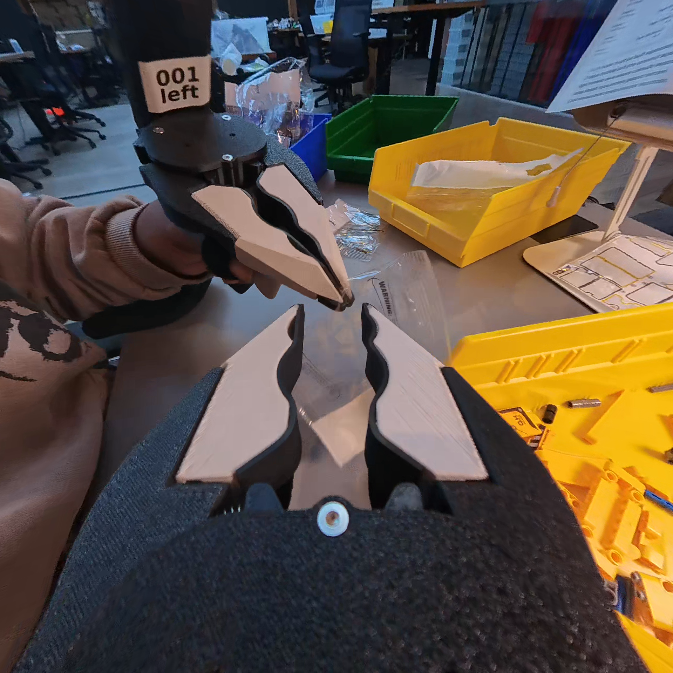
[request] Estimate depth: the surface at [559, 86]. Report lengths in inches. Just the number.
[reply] 138.2
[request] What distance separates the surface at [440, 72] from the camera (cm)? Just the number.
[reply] 469.5
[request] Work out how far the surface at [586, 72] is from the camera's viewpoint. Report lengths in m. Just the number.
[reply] 0.296
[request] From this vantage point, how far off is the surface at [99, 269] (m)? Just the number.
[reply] 0.250
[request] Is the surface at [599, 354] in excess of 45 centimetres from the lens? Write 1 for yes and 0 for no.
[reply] 0
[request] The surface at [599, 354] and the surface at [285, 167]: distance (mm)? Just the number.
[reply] 254
